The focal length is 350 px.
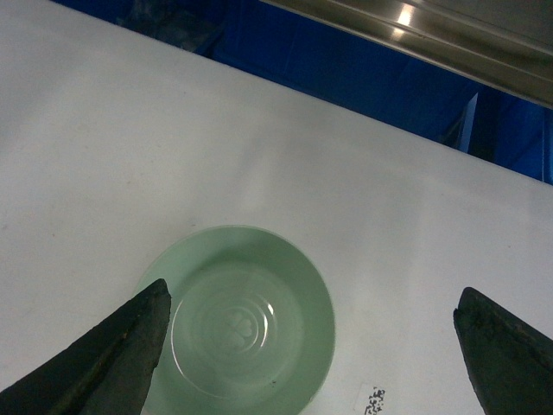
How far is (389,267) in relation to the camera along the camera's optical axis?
0.27 m

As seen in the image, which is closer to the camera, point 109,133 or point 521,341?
point 521,341

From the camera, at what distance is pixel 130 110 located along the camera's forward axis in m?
0.29

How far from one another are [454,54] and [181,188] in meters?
0.23

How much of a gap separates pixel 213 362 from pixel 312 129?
0.20 m

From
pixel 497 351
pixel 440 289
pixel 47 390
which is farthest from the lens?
pixel 440 289

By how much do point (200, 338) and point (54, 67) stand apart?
0.856ft

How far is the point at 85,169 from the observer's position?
0.871 feet

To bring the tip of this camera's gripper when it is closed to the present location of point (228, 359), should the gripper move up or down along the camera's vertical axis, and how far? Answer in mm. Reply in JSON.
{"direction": "down", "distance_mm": 71}

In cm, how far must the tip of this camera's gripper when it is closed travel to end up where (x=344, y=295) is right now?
16.6

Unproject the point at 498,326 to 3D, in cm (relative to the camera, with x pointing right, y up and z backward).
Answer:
(5.2, -2.6, -8.3)

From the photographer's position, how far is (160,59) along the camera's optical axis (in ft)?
1.04

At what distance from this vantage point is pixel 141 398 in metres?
0.09

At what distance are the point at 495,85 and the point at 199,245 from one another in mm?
255

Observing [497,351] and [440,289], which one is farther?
[440,289]

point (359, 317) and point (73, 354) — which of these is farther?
point (359, 317)

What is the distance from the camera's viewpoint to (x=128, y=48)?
1.040ft

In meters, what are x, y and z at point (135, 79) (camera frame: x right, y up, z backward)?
(-0.126, 0.120, -0.304)

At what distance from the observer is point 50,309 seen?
0.23m

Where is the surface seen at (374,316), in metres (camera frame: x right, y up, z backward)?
(0.069, -0.073, -0.256)

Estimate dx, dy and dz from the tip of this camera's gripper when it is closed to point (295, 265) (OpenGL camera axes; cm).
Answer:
(0.1, -1.0, -13.3)

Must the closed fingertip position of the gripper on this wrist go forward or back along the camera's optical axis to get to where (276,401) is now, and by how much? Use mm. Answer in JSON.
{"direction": "forward", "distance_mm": 114}

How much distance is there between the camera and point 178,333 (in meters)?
0.23

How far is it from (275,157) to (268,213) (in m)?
0.05

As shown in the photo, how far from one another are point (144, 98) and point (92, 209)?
0.11 m

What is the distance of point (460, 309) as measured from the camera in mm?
101

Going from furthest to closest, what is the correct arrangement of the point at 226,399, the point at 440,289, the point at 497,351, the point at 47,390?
the point at 440,289, the point at 226,399, the point at 497,351, the point at 47,390
